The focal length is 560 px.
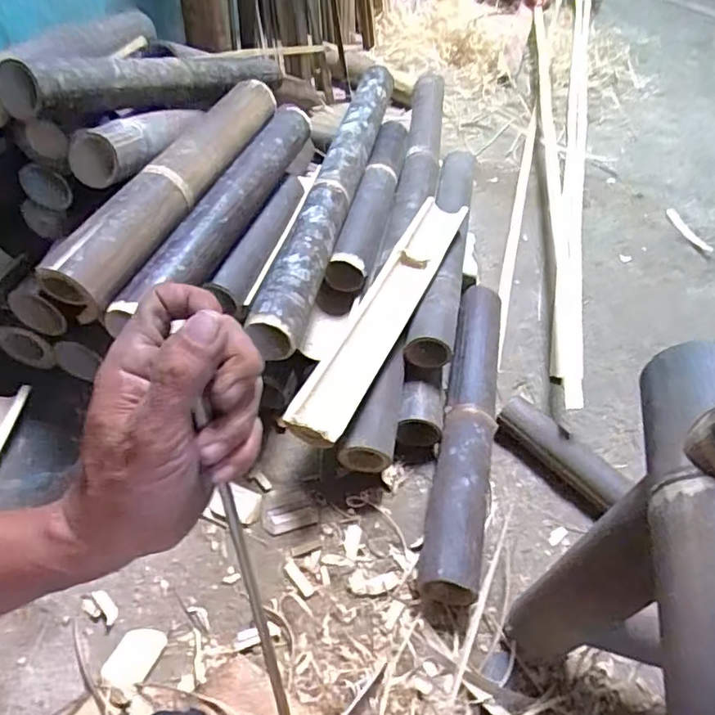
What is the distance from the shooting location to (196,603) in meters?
0.600

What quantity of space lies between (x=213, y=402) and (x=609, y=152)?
1301mm

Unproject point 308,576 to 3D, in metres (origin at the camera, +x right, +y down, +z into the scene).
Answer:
(-0.055, 0.246, 0.636)

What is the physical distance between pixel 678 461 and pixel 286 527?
1.469 feet

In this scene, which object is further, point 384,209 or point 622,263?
point 622,263

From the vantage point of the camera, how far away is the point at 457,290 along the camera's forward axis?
79.3 cm

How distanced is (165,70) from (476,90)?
0.939 m

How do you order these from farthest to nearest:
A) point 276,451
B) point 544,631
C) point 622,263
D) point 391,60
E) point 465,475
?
point 391,60 → point 622,263 → point 276,451 → point 465,475 → point 544,631

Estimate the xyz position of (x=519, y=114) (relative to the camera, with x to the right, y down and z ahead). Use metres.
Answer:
(0.398, -0.600, 1.393)

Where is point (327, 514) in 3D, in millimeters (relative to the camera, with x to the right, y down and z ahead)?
(-36, 189, 679)

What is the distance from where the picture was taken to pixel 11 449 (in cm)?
68.8

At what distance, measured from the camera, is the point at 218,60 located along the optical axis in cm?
89.1

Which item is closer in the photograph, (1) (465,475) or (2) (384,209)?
(1) (465,475)

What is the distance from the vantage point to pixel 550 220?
1131 millimetres

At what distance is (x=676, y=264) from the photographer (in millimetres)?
1080

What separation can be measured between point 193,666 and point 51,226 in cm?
59.9

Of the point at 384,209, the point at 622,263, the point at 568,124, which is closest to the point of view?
the point at 384,209

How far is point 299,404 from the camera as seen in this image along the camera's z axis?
24.83 inches

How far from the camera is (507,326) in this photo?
3.059 ft

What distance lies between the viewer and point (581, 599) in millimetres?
484

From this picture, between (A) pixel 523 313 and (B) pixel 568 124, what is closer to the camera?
(A) pixel 523 313

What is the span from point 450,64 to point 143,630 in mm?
1499

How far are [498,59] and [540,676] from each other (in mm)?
1454
